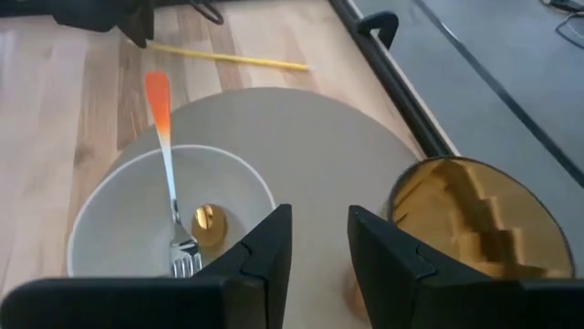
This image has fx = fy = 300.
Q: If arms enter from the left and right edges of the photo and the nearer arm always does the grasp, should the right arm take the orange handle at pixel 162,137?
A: No
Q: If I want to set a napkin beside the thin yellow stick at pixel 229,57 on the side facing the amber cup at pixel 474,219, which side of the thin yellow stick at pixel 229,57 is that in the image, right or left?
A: Right
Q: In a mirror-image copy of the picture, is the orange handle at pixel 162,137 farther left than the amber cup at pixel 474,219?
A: No
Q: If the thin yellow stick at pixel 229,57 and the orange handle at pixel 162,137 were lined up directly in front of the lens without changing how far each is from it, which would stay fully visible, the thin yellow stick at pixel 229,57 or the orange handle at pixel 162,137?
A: The orange handle
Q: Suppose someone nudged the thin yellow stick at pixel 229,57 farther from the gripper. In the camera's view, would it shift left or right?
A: Left
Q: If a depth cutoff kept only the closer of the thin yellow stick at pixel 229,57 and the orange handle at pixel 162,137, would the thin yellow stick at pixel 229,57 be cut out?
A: Yes
